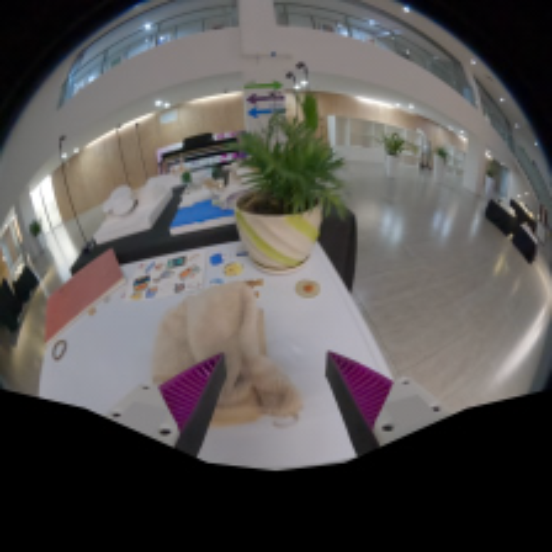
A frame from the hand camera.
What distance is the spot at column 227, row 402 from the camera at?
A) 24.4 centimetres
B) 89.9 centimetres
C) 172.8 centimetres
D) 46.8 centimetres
A) 24.4 centimetres
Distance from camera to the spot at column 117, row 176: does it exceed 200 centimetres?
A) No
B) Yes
B) Yes
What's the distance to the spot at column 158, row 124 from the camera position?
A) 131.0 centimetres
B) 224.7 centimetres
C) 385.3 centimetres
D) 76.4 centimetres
C) 385.3 centimetres
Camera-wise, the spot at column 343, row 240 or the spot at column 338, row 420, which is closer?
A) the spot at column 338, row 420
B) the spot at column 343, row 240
A) the spot at column 338, row 420
